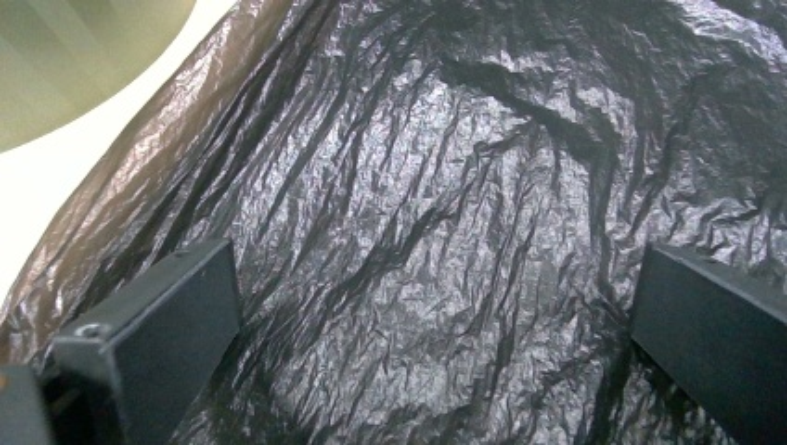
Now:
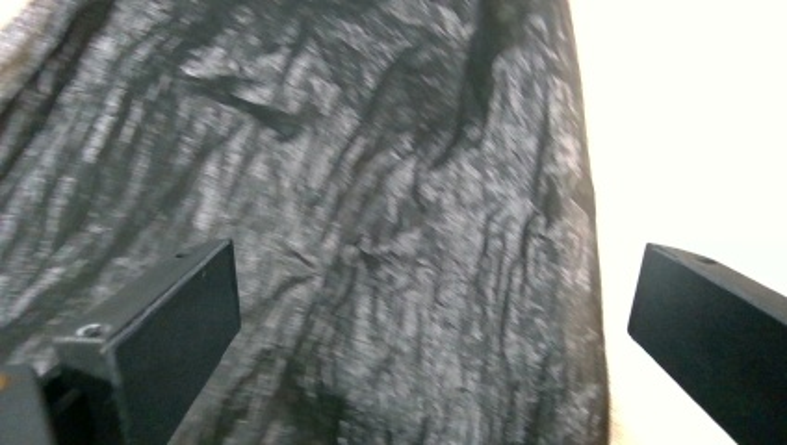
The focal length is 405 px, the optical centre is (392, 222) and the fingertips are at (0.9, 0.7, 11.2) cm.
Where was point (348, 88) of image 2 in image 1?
[642, 105]
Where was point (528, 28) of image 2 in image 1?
out of view
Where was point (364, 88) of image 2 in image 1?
[661, 106]
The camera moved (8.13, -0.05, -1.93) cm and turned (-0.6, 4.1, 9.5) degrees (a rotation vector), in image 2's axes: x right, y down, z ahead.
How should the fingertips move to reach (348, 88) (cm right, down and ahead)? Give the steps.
Match in image 1: (642, 105)
Lens distortion: small
Without the rotation = (642, 105) rotated by (0.6, -4.1, -9.5) degrees = (583, 69)
Parallax in x = 583 - 348 = 235 px
Pixels from centre = 583 - 392 = 191 px
Depth = (focal length * move right - pixels from centre * move ahead) / parallax = (405 * 8.13 - 191 * (-1.93)) / 235 = (3292.65 - (-368.63)) / 235 = 3661.28 / 235 = 15.6 cm
Right of the camera = (x - centre x) * depth / focal length = (348 - 392) * 15.6 / 405 = -1.7 cm
Down from the camera = (y - centre y) * depth / focal length = (88 - 222) * 15.6 / 405 = -5.2 cm
From the fingertips = (right, down, depth) - fingertips = (-1.7, -5.2, 15.6) - (0.9, 0.7, 11.2) = (-2.6, -5.9, 4.4) cm
Would the fingertips close on that exact spot? no
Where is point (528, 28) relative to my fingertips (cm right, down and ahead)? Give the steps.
Match in image 1: out of view, so can't triangulate
Depth: about 15.4 cm
Right of the camera = (x - centre x) * depth / focal length = (528 - 392) * 15.4 / 405 = 5.2 cm
Down from the camera = (y - centre y) * depth / focal length = (28 - 222) * 15.4 / 405 = -7.4 cm
From the fingertips = (right, down, depth) - fingertips = (5.2, -7.4, 15.4) - (0.9, 0.7, 11.2) = (4.3, -8.1, 4.2) cm
Would the fingertips close on that exact spot? no
